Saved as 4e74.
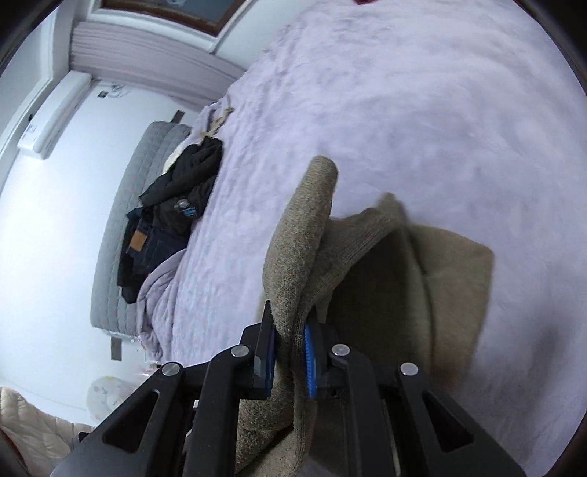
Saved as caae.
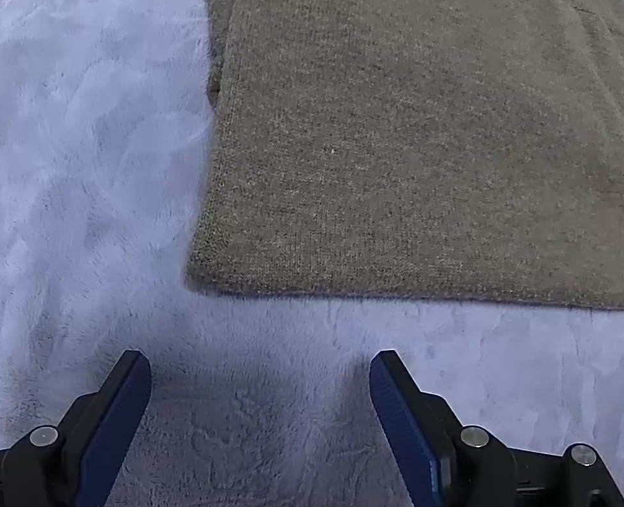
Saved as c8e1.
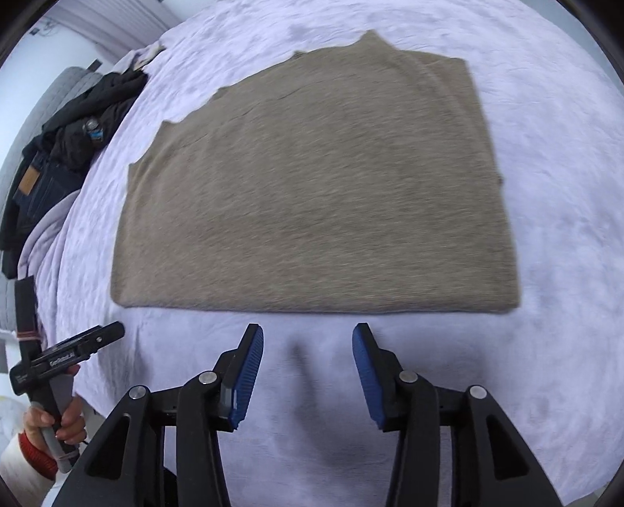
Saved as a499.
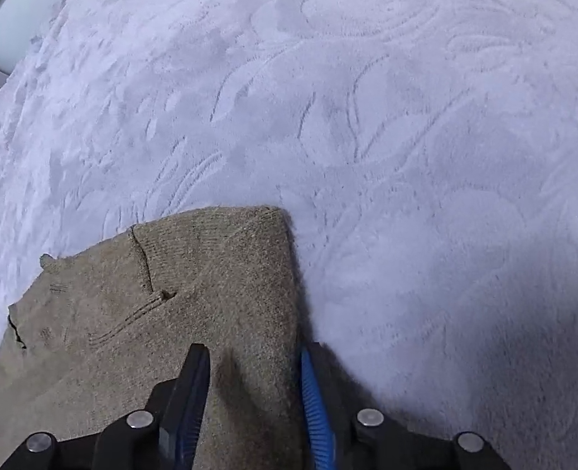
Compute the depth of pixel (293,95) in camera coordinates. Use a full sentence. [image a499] Pixel (293,95) lies at roughly 6in from the camera.
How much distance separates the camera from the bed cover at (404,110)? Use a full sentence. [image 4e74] From the lens, the bed cover at (404,110) is about 7in away.
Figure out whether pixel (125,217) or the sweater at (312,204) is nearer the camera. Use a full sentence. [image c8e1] Out of the sweater at (312,204) and pixel (125,217), closest to the camera is the sweater at (312,204).
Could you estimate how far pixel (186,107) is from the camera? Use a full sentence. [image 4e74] Pixel (186,107) sits 69in from the camera.
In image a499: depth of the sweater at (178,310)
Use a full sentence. The scene depth at the sweater at (178,310) is 5in.
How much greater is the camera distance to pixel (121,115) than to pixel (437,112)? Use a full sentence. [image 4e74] The depth of pixel (121,115) exceeds that of pixel (437,112) by 47in.
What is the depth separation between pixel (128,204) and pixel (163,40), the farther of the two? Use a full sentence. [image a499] The camera's distance to pixel (163,40) is greater than its distance to pixel (128,204) by 1in.
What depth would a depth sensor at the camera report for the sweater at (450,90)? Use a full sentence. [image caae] Relative to the camera, the sweater at (450,90) sits at a depth of 6in.
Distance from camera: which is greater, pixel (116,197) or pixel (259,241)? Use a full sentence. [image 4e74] Seen from the camera, of pixel (116,197) and pixel (259,241) the further one is pixel (116,197).
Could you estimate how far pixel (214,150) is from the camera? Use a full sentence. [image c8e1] Pixel (214,150) lies at roughly 9in from the camera.
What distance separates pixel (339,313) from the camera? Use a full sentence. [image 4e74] Looking through the camera, pixel (339,313) is about 6in away.
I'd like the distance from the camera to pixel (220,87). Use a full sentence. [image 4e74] Seen from the camera, pixel (220,87) lies at a depth of 60in.
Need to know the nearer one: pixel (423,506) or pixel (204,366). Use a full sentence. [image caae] Weighing pixel (423,506) against pixel (204,366) for camera distance, the nearer is pixel (423,506).
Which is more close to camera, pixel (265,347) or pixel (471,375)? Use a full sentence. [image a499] Between pixel (265,347) and pixel (471,375), the lens is nearest to pixel (471,375).
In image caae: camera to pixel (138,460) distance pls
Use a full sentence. From the lens, pixel (138,460) is about 5in away.
